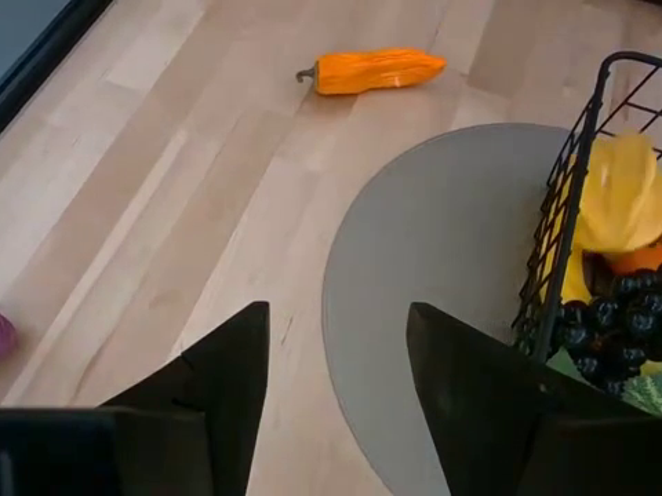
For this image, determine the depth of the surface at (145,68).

Around 17.1 inches.

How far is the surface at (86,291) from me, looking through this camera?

Around 13.6 inches.

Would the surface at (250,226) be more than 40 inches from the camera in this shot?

No.

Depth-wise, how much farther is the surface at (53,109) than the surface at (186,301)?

Around 2.3 inches.

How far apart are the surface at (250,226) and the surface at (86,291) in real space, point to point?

Around 5.6 inches.

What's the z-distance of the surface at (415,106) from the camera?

Around 17.4 inches.

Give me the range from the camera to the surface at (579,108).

Around 18.0 inches.

